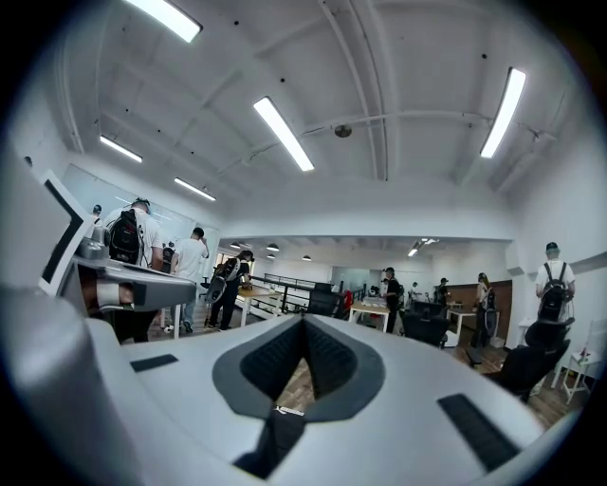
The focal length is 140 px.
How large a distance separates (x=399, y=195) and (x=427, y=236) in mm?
964

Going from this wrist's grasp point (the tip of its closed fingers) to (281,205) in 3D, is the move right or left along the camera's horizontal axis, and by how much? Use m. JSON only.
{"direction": "left", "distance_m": 0.661}

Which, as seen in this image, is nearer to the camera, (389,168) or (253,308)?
(389,168)

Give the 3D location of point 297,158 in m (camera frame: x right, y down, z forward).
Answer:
(-0.121, -1.241, 1.879)

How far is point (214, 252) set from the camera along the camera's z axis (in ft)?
14.765

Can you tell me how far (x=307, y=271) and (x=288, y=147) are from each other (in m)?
4.567

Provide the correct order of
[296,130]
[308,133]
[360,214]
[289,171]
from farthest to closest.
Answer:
1. [289,171]
2. [360,214]
3. [296,130]
4. [308,133]

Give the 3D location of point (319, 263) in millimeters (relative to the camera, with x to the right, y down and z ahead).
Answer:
(515, 717, 5409)

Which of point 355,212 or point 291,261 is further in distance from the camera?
point 291,261

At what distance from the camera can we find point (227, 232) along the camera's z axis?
15.461ft

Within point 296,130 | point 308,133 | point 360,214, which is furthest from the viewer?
point 360,214

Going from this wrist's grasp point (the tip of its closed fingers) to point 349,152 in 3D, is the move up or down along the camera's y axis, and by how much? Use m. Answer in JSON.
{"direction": "up", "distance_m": 1.810}

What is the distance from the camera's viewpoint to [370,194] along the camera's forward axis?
2730 millimetres

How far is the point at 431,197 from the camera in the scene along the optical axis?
6.994 feet

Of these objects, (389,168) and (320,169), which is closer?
(389,168)

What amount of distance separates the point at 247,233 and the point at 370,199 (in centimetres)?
349.9

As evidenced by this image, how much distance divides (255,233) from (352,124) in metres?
3.466

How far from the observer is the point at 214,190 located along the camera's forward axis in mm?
4233

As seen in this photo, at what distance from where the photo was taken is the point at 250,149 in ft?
9.203

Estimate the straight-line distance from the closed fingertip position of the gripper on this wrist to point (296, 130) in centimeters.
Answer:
286.0

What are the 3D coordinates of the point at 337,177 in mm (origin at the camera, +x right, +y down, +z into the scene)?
(745, -1583, 3156)

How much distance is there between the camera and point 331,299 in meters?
2.371

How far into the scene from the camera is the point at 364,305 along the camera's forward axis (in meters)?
2.987

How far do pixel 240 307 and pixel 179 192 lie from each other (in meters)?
3.974

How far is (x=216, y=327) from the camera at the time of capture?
2.245 metres

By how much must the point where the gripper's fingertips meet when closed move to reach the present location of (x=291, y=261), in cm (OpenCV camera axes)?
(-58.5, 65.5, 583.5)

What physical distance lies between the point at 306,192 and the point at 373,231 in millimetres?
1891
